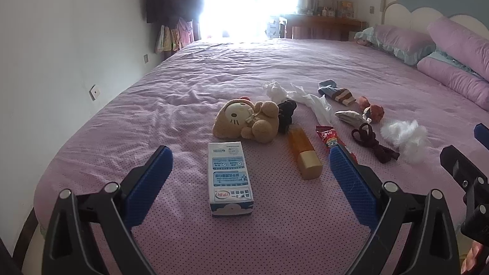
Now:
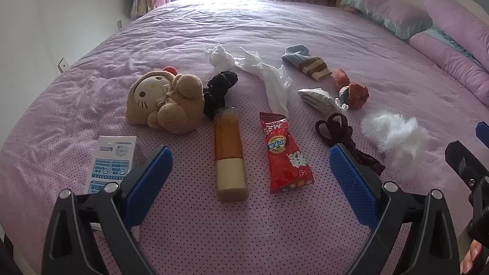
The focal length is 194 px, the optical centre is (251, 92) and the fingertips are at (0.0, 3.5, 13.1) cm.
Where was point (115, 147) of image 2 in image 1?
[226, 149]
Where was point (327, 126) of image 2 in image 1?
[359, 133]
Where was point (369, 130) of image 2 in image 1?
[386, 134]
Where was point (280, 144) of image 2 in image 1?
[335, 142]
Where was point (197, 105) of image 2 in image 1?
[276, 122]
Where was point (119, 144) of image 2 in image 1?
[229, 147]
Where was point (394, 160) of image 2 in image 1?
[405, 149]
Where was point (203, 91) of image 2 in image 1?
[278, 113]
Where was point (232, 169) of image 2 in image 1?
[310, 156]
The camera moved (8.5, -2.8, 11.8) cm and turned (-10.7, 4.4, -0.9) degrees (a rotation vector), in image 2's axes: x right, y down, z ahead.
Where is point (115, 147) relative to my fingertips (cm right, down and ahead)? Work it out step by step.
Same point in image 1: (226, 149)
Lens distortion: too large to triangulate
Depth ≈ 16.0 cm
Right of the camera ≈ -14.3 cm
Down from the camera ≈ 5.7 cm
From the fingertips = (right, down, depth) − fingertips = (-14.3, 5.7, 16.0) − (0.0, 3.5, 13.1) = (-14.3, 2.2, 2.9) cm
If I closed now, would that point be between the fingertips? no
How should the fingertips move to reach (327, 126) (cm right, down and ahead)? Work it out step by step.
Same point in image 1: (359, 133)
Lens distortion: too large to triangulate
Depth ≈ 23.9 cm
Right of the camera ≈ 10.0 cm
Down from the camera ≈ 4.5 cm
From the fingertips = (right, down, depth) − fingertips = (10.0, 4.5, 23.9) − (0.0, 3.5, 13.1) = (10.0, 1.0, 10.8) cm
If I closed now, would that point be between the fingertips? no
